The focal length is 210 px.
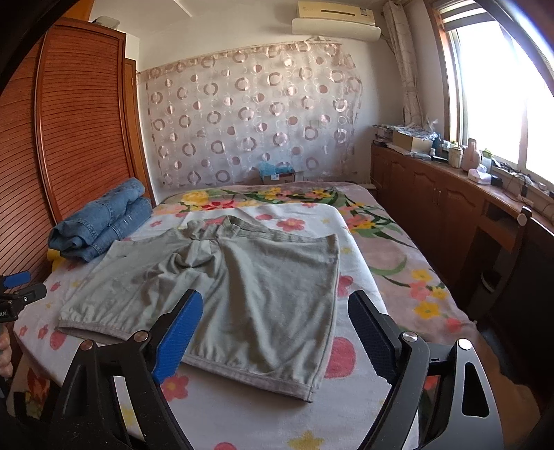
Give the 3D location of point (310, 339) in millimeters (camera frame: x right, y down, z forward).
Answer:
(32, 97, 182)

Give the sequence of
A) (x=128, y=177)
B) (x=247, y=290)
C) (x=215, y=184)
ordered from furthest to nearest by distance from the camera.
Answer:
(x=215, y=184) > (x=128, y=177) > (x=247, y=290)

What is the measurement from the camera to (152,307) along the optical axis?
22.2 centimetres

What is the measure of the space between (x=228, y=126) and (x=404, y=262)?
6.356ft

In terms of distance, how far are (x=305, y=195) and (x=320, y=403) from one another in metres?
1.254

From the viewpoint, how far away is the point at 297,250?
1.047 ft

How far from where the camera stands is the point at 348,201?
1190 millimetres

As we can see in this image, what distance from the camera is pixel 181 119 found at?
1828mm

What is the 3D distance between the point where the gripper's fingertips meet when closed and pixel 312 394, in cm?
9.5

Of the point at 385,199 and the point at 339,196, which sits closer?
the point at 339,196

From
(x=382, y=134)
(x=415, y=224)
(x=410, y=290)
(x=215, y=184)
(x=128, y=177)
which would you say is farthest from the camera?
(x=215, y=184)

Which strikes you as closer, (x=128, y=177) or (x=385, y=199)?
(x=128, y=177)

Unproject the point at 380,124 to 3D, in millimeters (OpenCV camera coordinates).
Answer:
(1098, -1158, 1822)

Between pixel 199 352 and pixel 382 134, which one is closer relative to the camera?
pixel 199 352

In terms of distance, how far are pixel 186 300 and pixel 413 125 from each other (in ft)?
7.086

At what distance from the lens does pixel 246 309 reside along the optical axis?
218 millimetres

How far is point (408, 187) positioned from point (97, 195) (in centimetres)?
209.0

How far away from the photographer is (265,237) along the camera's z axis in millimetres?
356

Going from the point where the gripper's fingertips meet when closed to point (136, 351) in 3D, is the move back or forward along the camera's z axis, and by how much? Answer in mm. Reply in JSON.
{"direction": "back", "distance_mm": 70}

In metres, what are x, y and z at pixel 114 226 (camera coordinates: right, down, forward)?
(-0.371, -0.023, 0.395)

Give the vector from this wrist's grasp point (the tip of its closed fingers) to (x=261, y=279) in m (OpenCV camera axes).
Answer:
(-0.018, 0.018, 0.138)

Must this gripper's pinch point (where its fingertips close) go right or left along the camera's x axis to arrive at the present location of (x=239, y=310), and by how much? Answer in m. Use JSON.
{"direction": "left", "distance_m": 0.040}

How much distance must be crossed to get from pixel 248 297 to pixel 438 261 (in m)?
1.371

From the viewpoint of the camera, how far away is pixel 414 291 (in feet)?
1.744

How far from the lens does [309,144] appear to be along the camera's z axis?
1.969 meters

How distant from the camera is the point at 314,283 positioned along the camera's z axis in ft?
0.831

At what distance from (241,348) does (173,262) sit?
17.9cm
